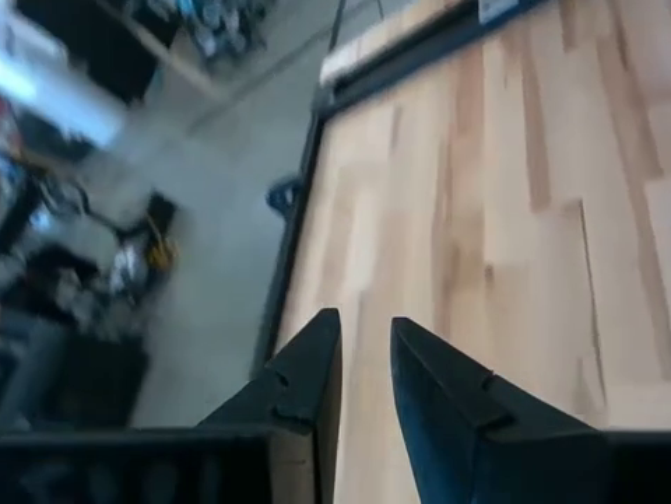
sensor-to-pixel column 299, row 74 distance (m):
3.17
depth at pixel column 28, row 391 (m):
2.28
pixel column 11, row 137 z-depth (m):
4.75
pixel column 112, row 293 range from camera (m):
3.23
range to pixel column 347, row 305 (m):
0.52
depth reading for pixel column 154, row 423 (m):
2.38
